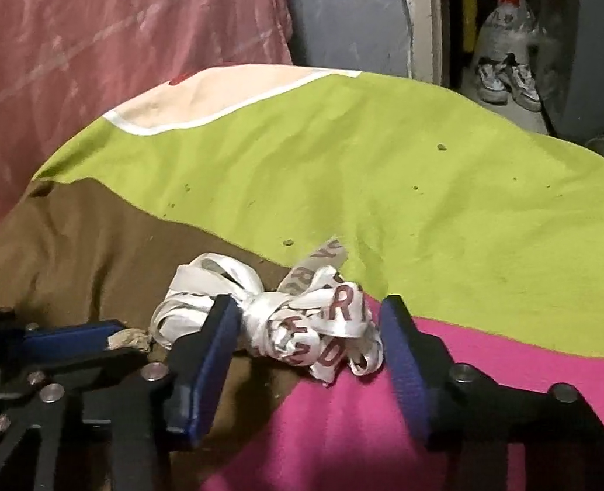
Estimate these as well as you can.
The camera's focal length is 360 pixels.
What's the range from the camera to the surface at <28, 56>?
1. 21.9 cm 2. 11.5 cm
1. 21.9 cm
Straight-line distance, the surface at <453, 213> to the surface at <40, 346>?
1. 12.6 cm 2. 20.1 cm
2. 20.1 cm
Tell me how far into the scene the surface at <159, 287> sits, measured from the camera.
1. 10.2 cm 2. 16.8 cm
2. 16.8 cm
What is the depth value of the surface at <389, 457>?
1. 4.7 cm 2. 2.2 cm 3. 9.9 cm
3. 9.9 cm
Tell me how much more distant the surface at <453, 213> is than the surface at <443, 420>.
1. 17.8 cm 2. 9.8 cm
2. 9.8 cm
